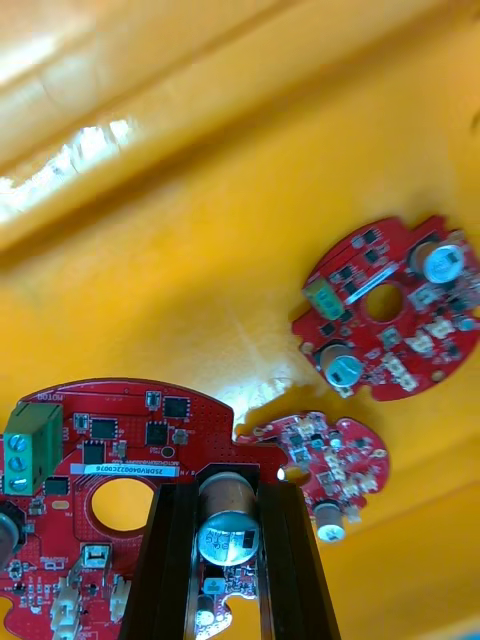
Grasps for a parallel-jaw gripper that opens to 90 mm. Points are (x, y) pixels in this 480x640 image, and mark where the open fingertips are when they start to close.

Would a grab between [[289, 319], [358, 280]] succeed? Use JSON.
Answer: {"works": true}

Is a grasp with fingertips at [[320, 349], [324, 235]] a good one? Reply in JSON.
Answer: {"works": false, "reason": "blocked"}

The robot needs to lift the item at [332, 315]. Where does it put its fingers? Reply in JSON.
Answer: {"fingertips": [[291, 318], [353, 277]]}

